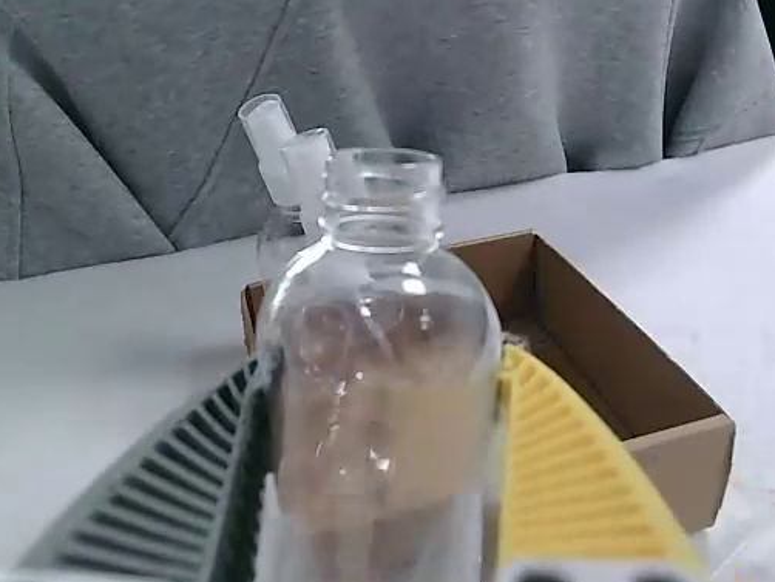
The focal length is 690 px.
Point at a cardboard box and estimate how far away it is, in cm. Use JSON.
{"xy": [675, 429], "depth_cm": 23.0}
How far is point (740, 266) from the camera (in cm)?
40.8
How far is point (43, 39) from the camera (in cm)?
35.7
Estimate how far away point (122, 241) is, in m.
0.442
